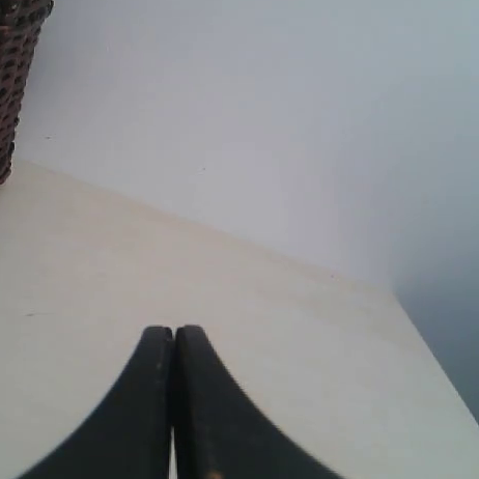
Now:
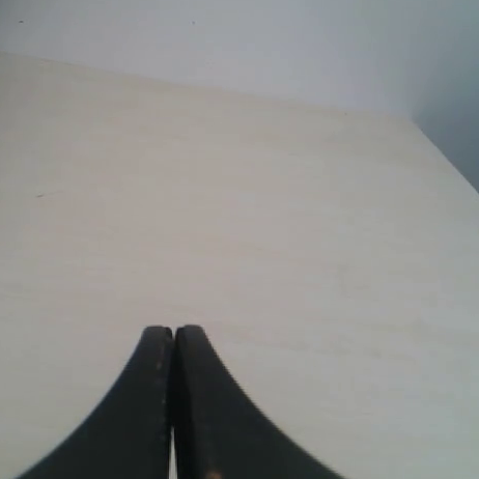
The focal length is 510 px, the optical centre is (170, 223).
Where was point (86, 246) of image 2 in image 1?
[68, 380]
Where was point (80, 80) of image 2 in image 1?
[91, 199]
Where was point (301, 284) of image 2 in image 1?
hidden
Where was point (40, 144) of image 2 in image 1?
[43, 260]
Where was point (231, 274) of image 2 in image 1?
hidden
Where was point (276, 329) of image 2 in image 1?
out of view
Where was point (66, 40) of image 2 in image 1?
[86, 161]
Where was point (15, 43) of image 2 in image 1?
[37, 154]
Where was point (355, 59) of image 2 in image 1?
[349, 228]
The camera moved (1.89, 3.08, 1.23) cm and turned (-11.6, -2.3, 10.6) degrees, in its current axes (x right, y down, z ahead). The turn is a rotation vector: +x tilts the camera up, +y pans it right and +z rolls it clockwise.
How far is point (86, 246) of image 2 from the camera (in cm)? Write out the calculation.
Match in image 1: (68, 380)
Lens distortion: small
Without the rotation = (68, 380) rotated by (11.6, 2.3, -10.6) degrees = (113, 285)
Shift in y = 285 − 246 = 39 px
Pixels from centre = 285 − 223 = 62 px
Depth = (focal length × move down − pixels from centre × move ahead) ÷ shift = (510 × 3.08 − 62 × 1.23) ÷ 39 = (1570.8 − 76.26) ÷ 39 = 1494.54 ÷ 39 = 38.3 cm
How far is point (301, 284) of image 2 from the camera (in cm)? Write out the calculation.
Match in image 1: hidden, so can't triangulate
Estimated depth ≈ 40.2 cm
